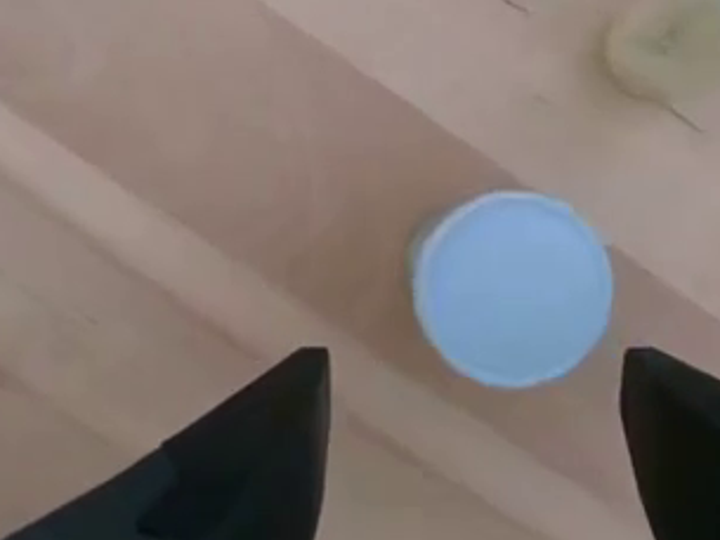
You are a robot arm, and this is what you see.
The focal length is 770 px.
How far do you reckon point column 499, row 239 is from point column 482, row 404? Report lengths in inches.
roughly 2.8 in
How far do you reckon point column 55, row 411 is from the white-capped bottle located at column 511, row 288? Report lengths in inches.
roughly 4.3 in
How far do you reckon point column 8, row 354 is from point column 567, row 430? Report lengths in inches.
roughly 4.6 in
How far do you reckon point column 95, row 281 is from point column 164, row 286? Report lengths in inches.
roughly 0.6 in
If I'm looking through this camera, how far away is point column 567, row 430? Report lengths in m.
roughly 0.161 m
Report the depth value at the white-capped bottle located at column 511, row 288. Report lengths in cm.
roughly 9.9 cm
